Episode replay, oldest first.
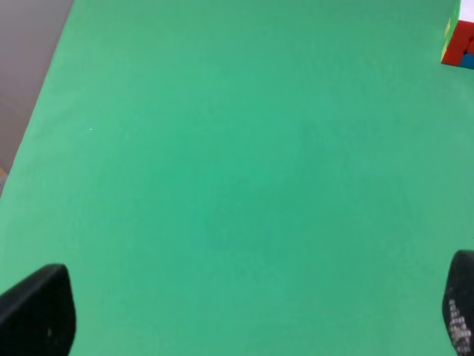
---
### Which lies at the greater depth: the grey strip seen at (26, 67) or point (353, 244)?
The grey strip seen at (26, 67).

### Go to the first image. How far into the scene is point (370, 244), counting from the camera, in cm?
Roughly 36.7 cm.

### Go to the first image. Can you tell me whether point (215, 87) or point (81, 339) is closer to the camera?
Point (81, 339).

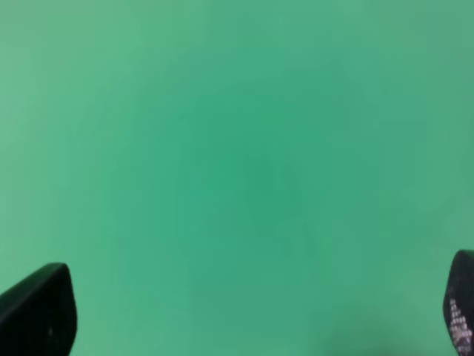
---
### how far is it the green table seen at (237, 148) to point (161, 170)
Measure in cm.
Roughly 6.2 cm.

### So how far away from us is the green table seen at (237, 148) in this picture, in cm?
Roughly 35.3 cm.

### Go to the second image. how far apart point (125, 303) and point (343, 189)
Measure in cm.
Roughly 18.1 cm.

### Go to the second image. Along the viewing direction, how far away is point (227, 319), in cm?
Roughly 32.1 cm.

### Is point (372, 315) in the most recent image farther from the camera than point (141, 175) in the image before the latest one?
No.

